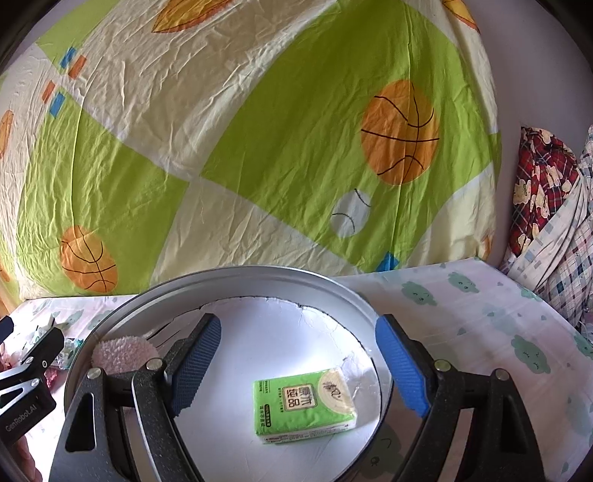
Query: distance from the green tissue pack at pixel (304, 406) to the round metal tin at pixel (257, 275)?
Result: 17.0 centimeters
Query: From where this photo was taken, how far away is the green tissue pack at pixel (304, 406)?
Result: 12.6 centimeters
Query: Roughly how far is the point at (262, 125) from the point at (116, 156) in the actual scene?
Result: 20.7 centimeters
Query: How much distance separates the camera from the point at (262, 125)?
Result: 27.0 centimeters
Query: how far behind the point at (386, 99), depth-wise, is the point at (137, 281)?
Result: 6.3 centimeters
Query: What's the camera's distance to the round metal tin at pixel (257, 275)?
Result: 27.3 centimeters
